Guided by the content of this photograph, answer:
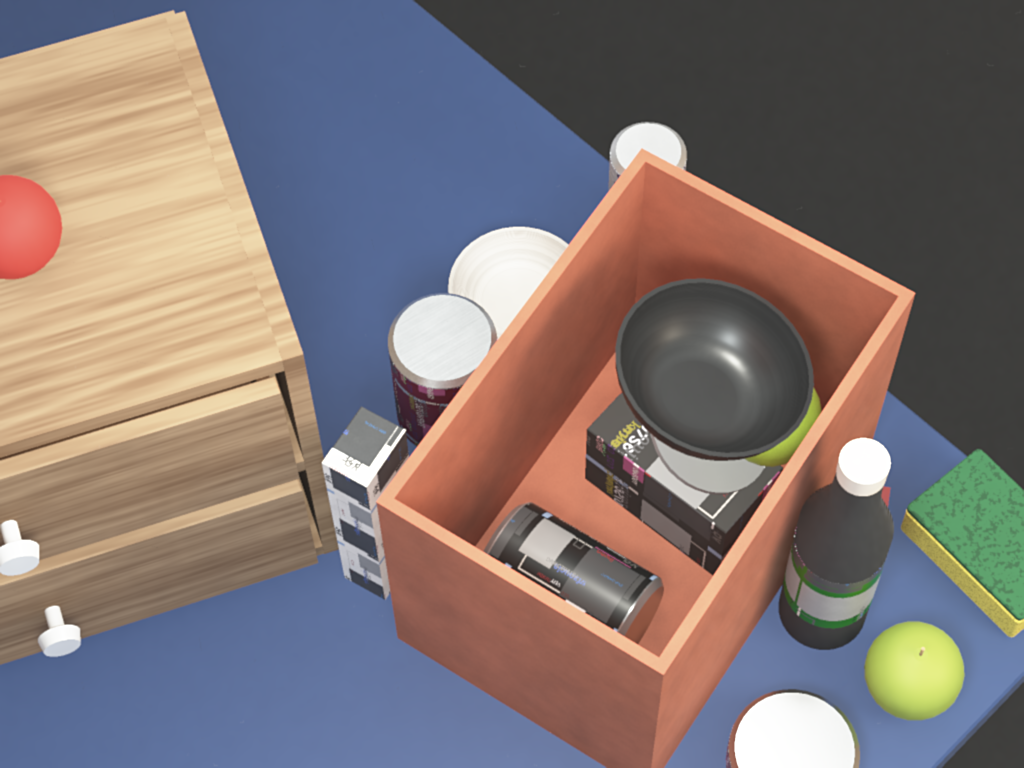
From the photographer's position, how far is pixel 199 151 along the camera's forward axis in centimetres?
137.7

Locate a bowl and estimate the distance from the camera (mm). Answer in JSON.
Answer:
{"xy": [713, 369], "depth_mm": 1443}

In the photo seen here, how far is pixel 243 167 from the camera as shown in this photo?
5.602 feet

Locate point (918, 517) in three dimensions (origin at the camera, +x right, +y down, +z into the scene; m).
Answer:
(0.276, 0.091, 1.524)

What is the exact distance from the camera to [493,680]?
4.841 ft

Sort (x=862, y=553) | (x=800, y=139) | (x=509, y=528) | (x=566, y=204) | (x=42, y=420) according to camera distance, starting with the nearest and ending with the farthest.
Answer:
(x=42, y=420), (x=862, y=553), (x=509, y=528), (x=566, y=204), (x=800, y=139)

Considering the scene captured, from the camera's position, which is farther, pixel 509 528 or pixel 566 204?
pixel 566 204

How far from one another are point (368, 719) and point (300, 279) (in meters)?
0.35

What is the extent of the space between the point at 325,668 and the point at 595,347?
0.953ft

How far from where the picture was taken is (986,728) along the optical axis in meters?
2.21

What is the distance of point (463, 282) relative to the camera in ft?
5.38

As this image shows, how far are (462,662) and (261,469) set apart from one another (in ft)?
0.67

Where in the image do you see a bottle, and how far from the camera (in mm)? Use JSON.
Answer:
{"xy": [838, 551], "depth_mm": 1387}

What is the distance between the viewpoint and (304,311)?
1648mm

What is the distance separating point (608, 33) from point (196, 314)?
136.8 cm

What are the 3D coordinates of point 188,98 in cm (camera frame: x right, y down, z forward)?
(-20.2, -17.8, 139.6)

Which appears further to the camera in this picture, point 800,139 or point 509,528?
point 800,139

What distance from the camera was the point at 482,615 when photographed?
54.47 inches

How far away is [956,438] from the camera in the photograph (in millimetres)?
2355
